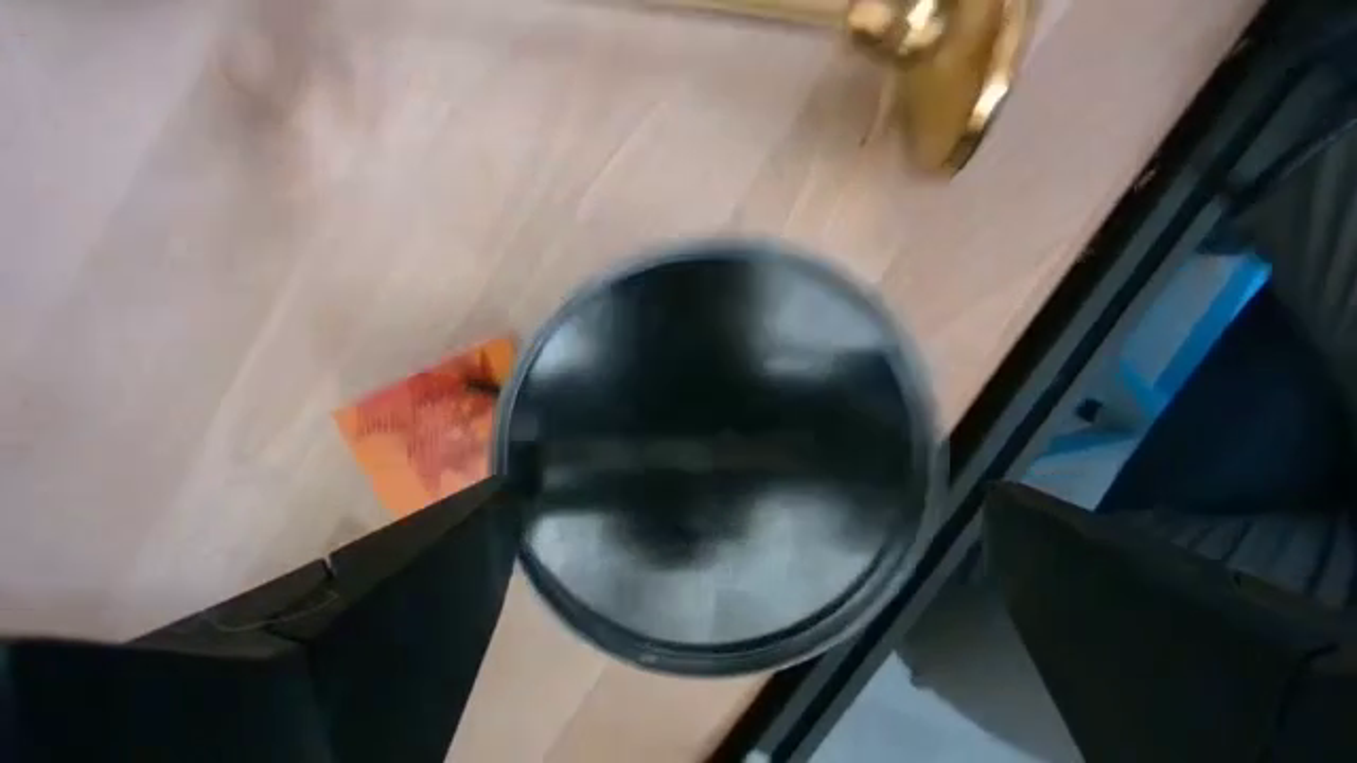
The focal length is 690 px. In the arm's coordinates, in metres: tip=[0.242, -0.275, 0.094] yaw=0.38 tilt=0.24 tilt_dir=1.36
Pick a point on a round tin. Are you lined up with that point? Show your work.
Round tin: at (717, 488)
Going straight down, the gripper lands at: (733, 485)
Offset right in the image ≈ -0.002 m
Offset up in the image ≈ 0.000 m
Image right, in the arm's axes = (cos(yaw), sin(yaw)) = (cos(0.38), sin(0.38)) = (0.929, 0.371)
Image up, in the arm's axes = (-sin(yaw), cos(yaw)) = (-0.371, 0.929)
Move = offset right × image right + offset up × image up = -0.002 × (0.929, 0.371) + 0.000 × (-0.371, 0.929) = (-0.002, -0.001) m
Target = tip + move = (0.242, -0.275) + (-0.002, -0.001) = (0.240, -0.276) m
Length of the move = √((-0.002)² + (-0.001)²) = 0.002 m
Lined up (within 0.02 m)? 0.002 < 0.02, so yes
